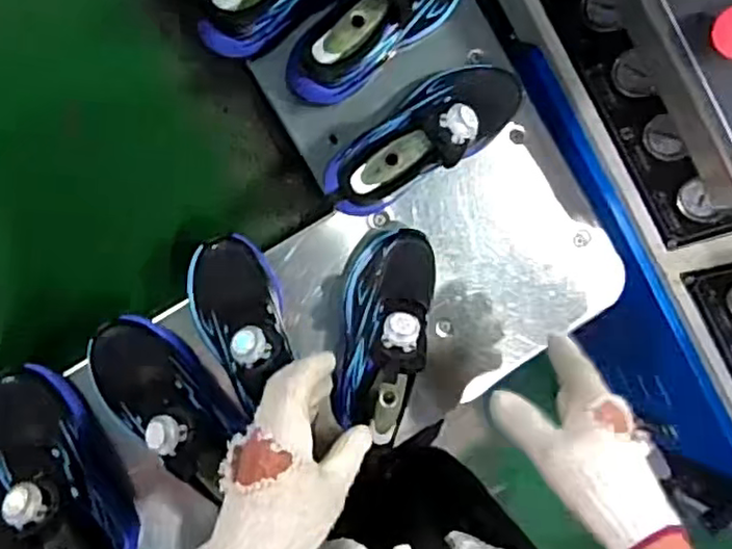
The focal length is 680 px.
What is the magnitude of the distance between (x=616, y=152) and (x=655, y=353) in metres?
0.30

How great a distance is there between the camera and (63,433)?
58.8 cm

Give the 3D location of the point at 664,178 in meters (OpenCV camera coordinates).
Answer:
(0.342, -0.111, 0.779)

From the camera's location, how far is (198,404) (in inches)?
23.16

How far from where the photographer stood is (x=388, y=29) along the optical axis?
604 mm

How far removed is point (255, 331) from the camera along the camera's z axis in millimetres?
562

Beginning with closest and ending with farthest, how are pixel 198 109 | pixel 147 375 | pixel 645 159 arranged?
1. pixel 147 375
2. pixel 198 109
3. pixel 645 159

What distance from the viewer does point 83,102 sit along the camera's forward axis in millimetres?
682

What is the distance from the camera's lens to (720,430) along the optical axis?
88.9 cm

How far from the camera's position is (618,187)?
82.3 centimetres

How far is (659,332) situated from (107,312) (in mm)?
678

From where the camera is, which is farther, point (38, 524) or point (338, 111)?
point (338, 111)

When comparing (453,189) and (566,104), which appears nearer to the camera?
(453,189)

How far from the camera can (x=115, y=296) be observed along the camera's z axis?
0.71 m

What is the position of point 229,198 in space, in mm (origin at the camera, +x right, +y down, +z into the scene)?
(-141, -79, 688)

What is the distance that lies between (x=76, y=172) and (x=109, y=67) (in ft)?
0.38

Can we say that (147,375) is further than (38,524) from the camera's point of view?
Yes

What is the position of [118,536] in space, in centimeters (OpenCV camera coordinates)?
(-21.9, 22.9, 60.4)

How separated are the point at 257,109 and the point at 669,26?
37.9cm

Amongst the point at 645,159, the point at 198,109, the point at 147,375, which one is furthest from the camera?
the point at 645,159

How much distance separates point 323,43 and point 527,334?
1.181ft

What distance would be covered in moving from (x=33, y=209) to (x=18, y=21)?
0.635ft

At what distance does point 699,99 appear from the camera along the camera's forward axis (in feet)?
1.83
